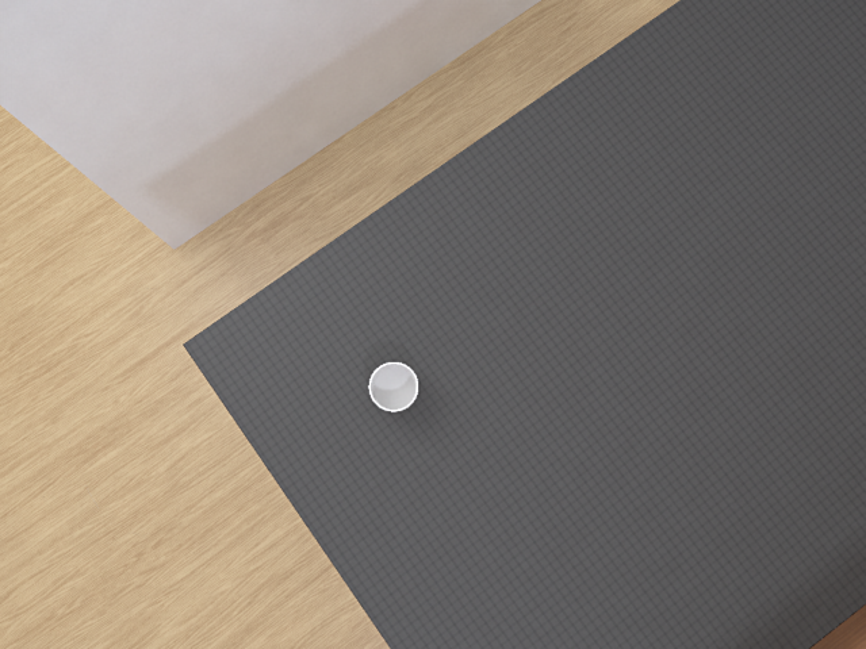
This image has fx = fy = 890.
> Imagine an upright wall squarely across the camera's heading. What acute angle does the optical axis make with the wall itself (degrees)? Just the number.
9
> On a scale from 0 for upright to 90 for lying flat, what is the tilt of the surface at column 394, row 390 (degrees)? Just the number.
90
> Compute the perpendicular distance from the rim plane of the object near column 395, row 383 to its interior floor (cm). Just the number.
3
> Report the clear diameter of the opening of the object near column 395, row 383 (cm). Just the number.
5
